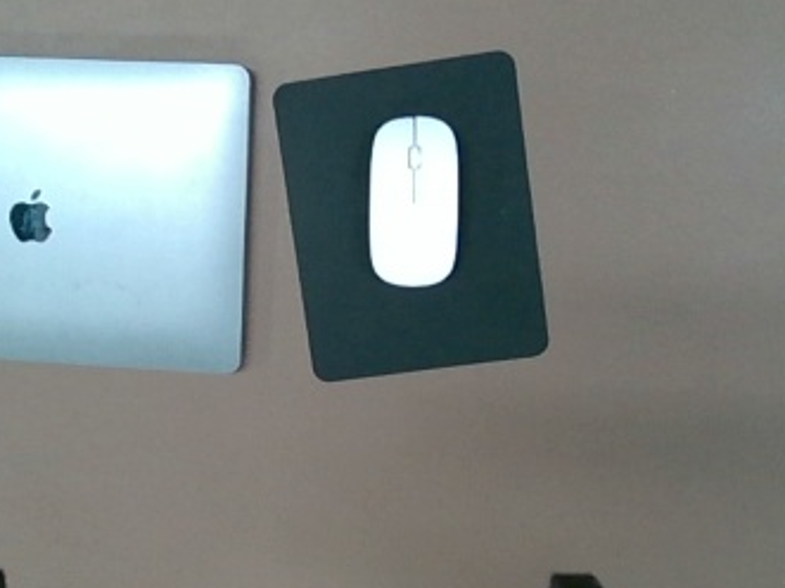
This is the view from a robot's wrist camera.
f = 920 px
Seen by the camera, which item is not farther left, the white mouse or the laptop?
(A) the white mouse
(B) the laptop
(A) the white mouse

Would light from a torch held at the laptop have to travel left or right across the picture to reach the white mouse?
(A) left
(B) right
(B) right

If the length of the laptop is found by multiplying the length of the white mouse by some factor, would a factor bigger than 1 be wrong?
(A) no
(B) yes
(A) no

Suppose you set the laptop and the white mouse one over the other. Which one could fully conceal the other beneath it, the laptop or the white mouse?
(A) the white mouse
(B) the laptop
(B) the laptop

